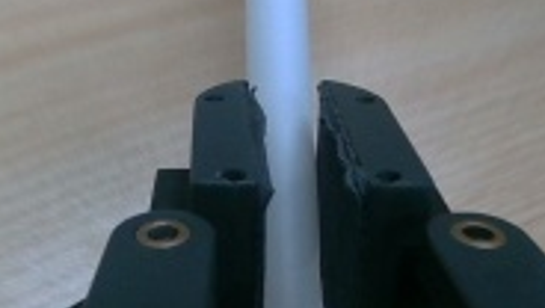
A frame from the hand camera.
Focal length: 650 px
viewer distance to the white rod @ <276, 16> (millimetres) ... 128
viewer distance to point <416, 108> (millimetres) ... 143
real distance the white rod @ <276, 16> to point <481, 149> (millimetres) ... 53
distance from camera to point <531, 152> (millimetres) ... 142
